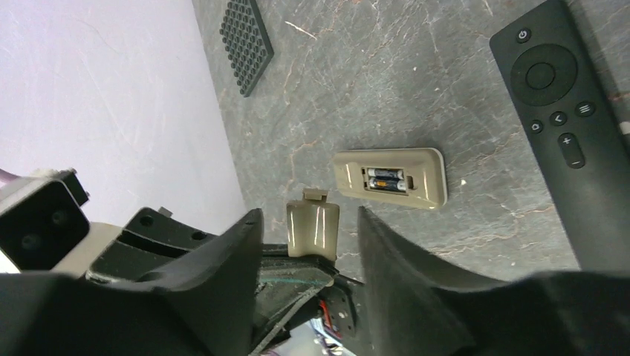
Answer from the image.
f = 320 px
distance left right from fingers to the remote control seen at [538, 48], in centimetres? 12.2 centimetres right
How much more must the gripper move forward for its fingers to be level with the remote control seen at [538, 48], in centimetres? 8.0 centimetres
